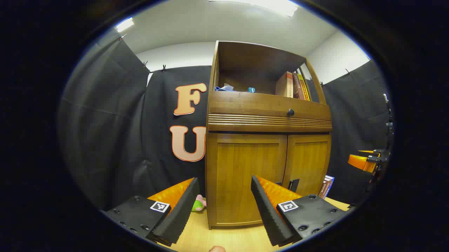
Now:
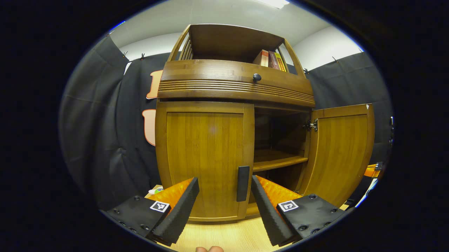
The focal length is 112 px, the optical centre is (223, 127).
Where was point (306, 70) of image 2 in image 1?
[322, 84]
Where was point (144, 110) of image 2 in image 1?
[172, 126]
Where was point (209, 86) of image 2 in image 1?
[253, 121]
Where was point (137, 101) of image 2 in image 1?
[163, 115]
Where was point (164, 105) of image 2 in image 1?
[215, 136]
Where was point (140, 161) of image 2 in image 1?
[166, 172]
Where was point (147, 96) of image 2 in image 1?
[174, 112]
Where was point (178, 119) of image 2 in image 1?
[228, 149]
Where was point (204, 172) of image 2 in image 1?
[245, 188]
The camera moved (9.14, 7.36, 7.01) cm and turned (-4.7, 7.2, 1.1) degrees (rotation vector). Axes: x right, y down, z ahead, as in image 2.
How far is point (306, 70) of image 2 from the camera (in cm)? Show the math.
Same point in image 1: (322, 84)
Lens distortion: too large to triangulate
Depth by eye ≈ 92.1 cm
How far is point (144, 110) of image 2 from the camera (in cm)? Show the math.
Same point in image 1: (172, 126)
Lens distortion: too large to triangulate
Depth by eye ≈ 67.0 cm
